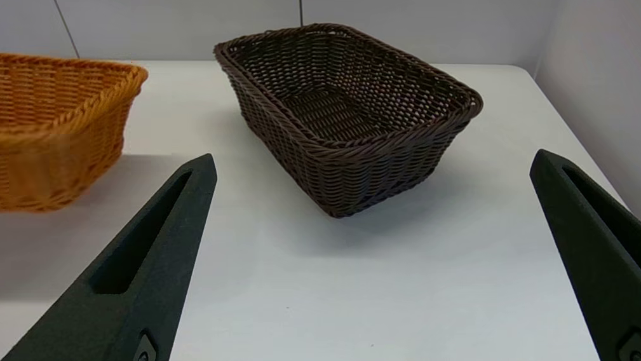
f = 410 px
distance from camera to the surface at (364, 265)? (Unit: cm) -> 33.6 centimetres.
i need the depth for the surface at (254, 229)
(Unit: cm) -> 37.6 centimetres.
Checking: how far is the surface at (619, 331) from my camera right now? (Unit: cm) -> 7.9 centimetres.
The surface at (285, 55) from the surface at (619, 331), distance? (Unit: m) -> 0.520 metres.
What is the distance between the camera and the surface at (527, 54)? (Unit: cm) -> 64.3 centimetres.
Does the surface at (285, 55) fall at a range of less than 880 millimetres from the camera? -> Yes.
